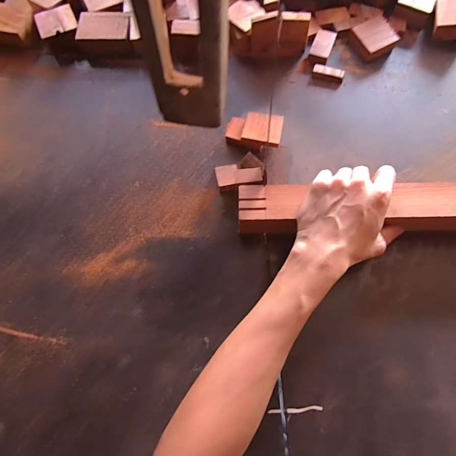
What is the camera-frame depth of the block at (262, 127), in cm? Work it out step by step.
Edge pixels: (242, 129), (282, 129)
True span across the line of sight ~ 5.4 cm
Span in pixels = 282 - 242 = 40 px
Focal length ~ 320 px
Distance = focal length * true span / span in pixels = 320 * 5.4 / 40 = 43.2 cm
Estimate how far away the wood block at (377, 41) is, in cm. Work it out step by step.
Edge pixels: (355, 49), (393, 28)
True span across the line of sight ~ 6.9 cm
Span in pixels = sqrt((393 - 355)**2 + (49 - 28)**2) = 43 px
Distance = focal length * true span / span in pixels = 320 * 6.9 / 43 = 51.3 cm
